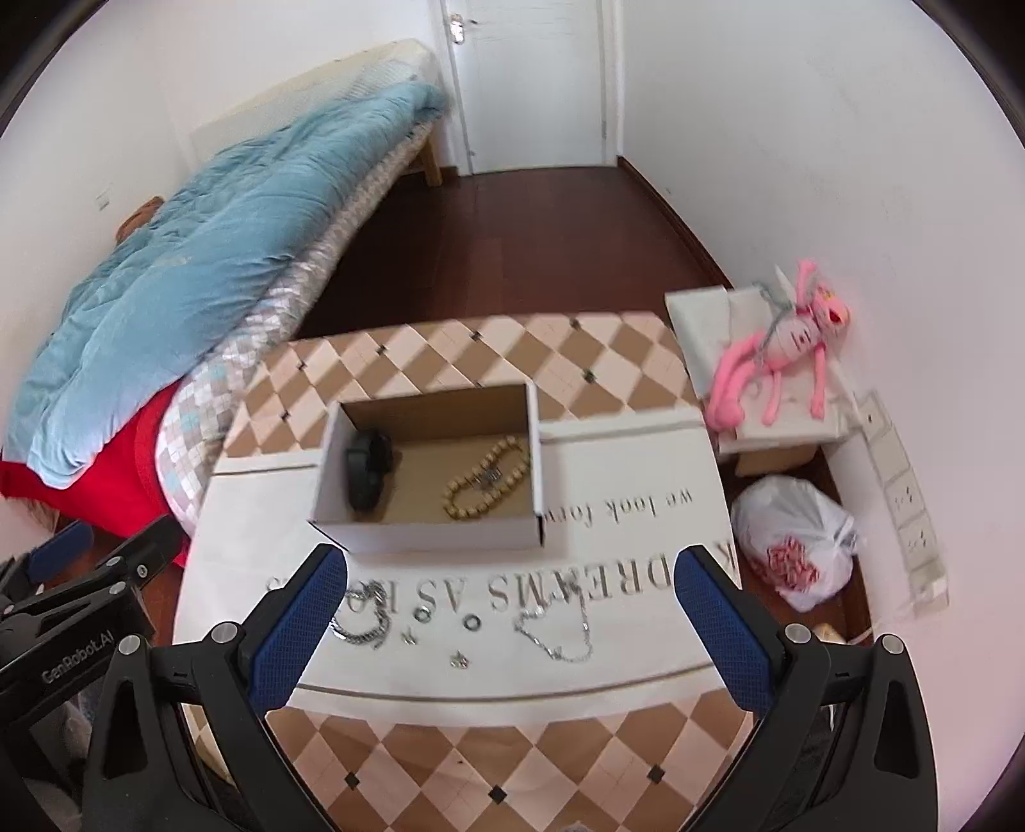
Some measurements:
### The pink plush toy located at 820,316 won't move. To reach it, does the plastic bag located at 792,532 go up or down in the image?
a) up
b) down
a)

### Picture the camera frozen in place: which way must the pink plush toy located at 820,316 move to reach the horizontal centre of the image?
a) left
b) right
a)

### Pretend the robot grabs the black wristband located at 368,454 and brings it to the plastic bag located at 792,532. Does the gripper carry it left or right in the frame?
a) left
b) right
b)

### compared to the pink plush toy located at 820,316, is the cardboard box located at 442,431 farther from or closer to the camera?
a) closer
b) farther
a)

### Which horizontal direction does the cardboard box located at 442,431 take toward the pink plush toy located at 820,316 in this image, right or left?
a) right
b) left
a)

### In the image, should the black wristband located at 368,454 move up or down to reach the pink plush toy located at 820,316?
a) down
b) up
b)

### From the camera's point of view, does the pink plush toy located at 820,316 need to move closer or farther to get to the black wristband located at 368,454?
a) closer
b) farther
a)

